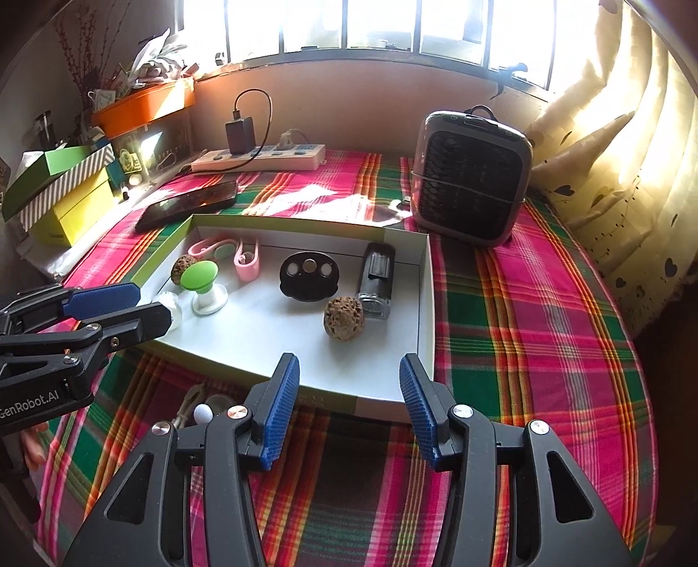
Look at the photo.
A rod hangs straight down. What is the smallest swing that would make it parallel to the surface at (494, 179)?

Roughly 7 deg.

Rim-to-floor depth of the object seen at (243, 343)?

Roughly 3 centimetres.

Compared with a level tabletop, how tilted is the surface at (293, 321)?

Roughly 1 deg.

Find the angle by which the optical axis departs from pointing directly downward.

Roughly 45 deg.

